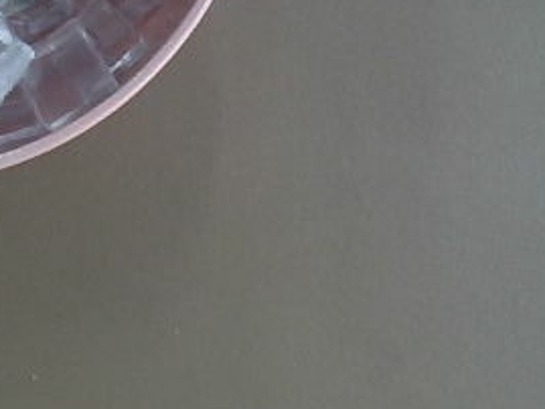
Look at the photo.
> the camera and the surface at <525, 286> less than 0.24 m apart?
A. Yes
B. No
B
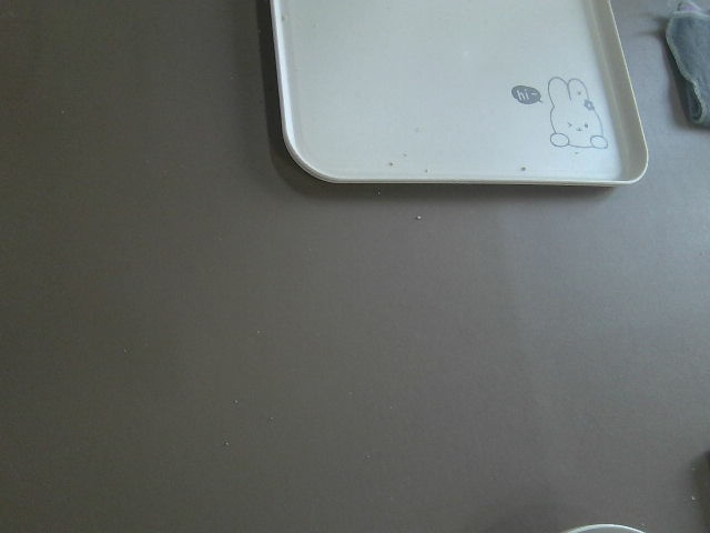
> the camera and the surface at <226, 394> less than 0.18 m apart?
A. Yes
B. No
B
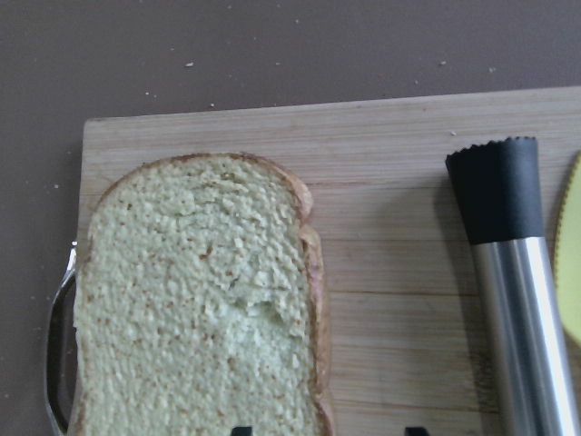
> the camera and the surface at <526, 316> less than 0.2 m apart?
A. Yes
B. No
A
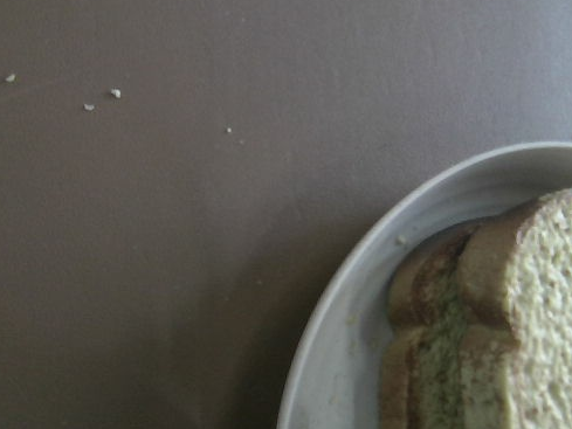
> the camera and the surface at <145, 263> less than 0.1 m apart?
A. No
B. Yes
A
